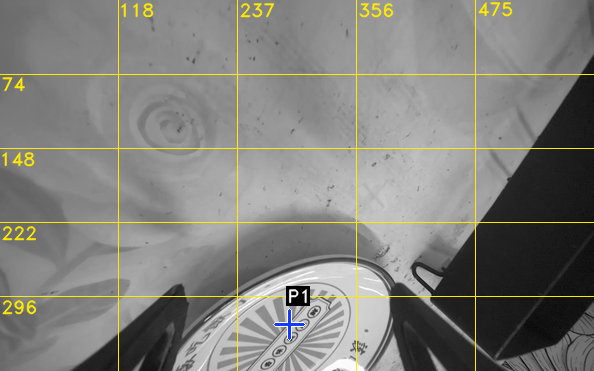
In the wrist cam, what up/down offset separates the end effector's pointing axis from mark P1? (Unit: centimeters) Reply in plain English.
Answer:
For the arm to point straight at mark P1, its up/down shift in the gripper's own frame is 7.3 cm down.
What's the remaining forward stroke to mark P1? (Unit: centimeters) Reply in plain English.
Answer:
Only counting the approach direction, mark P1 is forward of the fingertip plane by 3.2 cm.
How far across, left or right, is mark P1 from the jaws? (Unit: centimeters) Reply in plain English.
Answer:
The lateral shift required before the jaws line up with mark P1 is 0.1 cm right.
